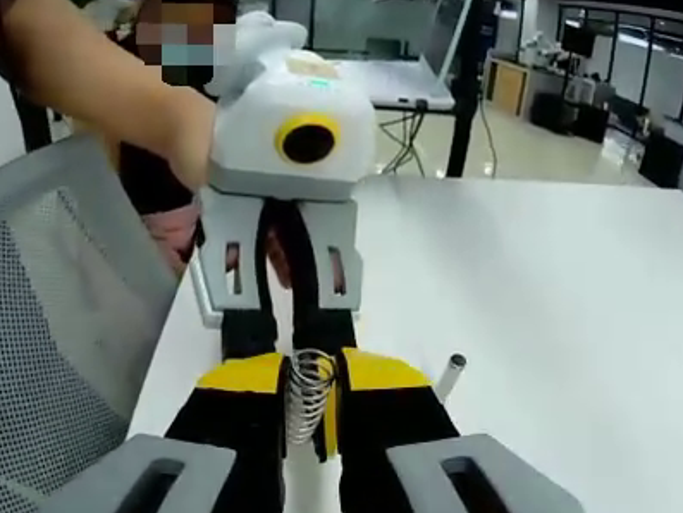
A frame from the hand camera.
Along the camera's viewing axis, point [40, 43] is 17.8 cm out.
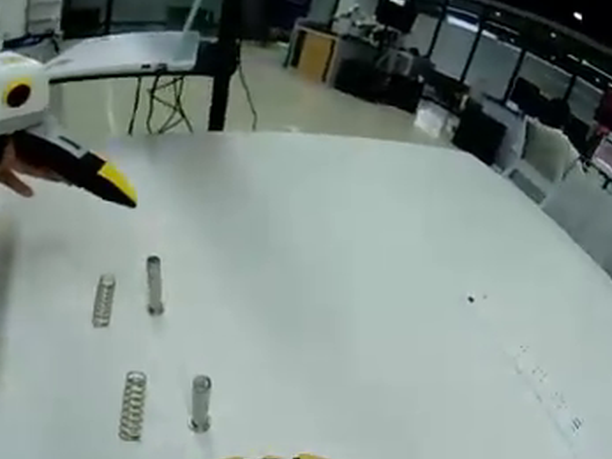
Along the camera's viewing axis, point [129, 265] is 34.6 cm out.
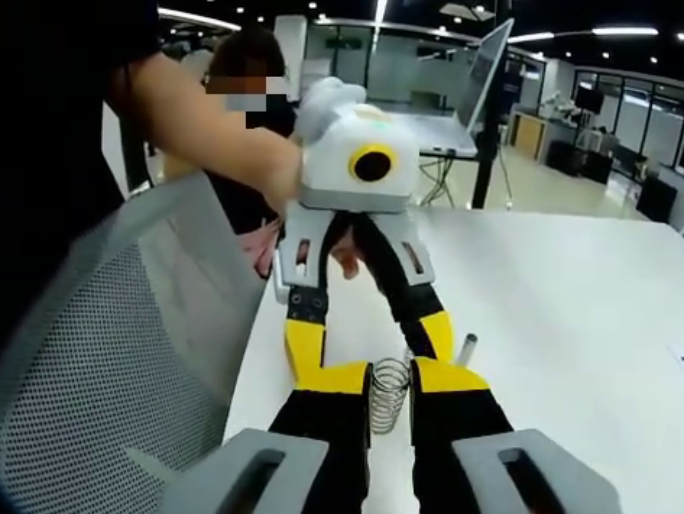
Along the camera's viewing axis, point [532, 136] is 392.9 cm out.
